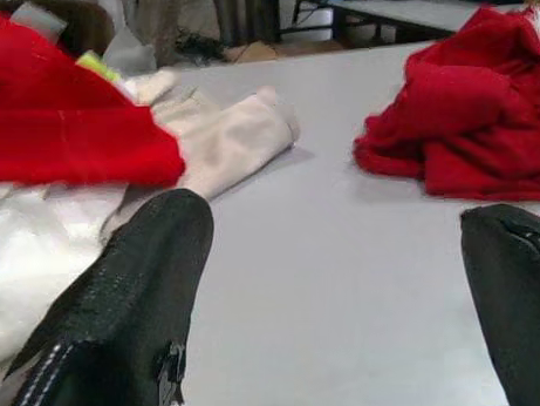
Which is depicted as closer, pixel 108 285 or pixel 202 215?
pixel 108 285

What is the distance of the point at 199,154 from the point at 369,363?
0.788 ft

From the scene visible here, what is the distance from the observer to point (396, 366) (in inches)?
9.32

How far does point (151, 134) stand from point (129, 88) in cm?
17.4

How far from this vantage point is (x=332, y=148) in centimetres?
46.3

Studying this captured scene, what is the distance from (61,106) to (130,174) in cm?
7.1

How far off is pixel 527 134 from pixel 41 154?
35.1cm

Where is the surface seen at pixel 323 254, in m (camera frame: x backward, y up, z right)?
(-0.320, -0.034, 0.036)

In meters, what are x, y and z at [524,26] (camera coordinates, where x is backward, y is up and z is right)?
(-0.416, 0.162, 0.234)

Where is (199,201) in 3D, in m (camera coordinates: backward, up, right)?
(-0.098, 0.000, -0.014)

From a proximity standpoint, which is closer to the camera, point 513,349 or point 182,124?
point 513,349

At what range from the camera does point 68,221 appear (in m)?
0.313

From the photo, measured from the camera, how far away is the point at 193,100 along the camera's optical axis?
544 millimetres

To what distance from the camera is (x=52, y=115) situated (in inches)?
13.61

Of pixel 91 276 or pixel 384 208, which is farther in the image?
pixel 384 208

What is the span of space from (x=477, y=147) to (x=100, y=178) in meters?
0.284

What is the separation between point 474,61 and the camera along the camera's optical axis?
17.64 inches

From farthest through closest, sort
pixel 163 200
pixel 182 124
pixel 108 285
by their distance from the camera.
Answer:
pixel 182 124 > pixel 163 200 > pixel 108 285

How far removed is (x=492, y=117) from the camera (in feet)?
1.195

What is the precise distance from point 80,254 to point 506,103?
0.326 metres

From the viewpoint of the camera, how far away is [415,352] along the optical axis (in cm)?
24.3

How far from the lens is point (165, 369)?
0.076 meters

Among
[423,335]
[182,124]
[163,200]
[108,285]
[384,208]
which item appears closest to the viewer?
[108,285]
